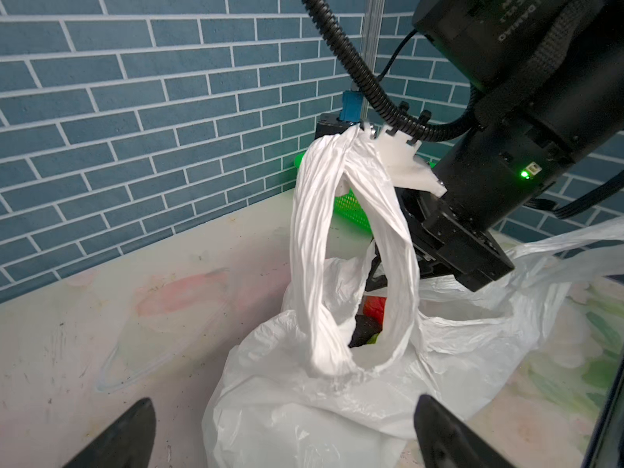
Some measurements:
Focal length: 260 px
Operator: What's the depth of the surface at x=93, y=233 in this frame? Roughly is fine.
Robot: around 0.50 m
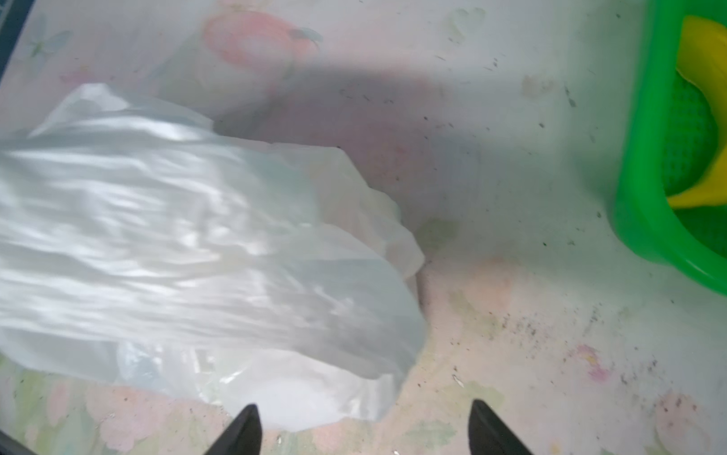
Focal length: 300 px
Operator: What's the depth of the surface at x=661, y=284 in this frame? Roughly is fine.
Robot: around 0.24 m
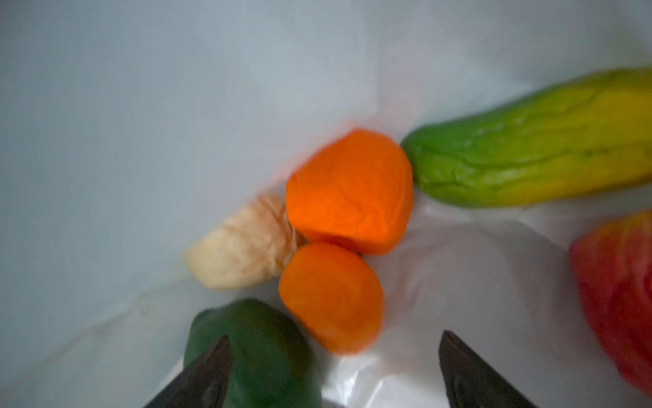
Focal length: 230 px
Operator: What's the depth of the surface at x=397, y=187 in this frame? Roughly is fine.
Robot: around 0.11 m
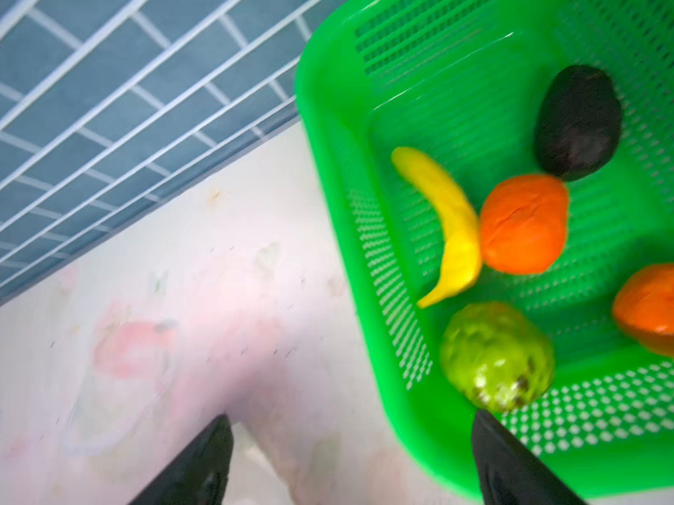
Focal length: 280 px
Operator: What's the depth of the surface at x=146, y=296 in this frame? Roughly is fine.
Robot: around 0.44 m
